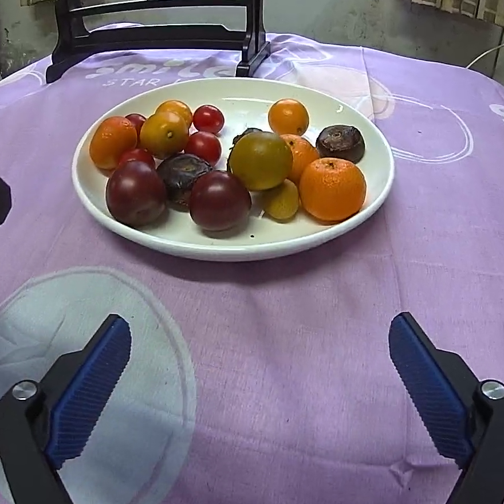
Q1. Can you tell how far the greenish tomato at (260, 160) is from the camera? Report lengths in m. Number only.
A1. 0.212

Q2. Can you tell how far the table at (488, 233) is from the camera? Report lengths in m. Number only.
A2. 0.237

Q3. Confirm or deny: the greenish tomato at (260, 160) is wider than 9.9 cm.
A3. no

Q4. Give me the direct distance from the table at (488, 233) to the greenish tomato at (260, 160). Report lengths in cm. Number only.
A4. 18.8

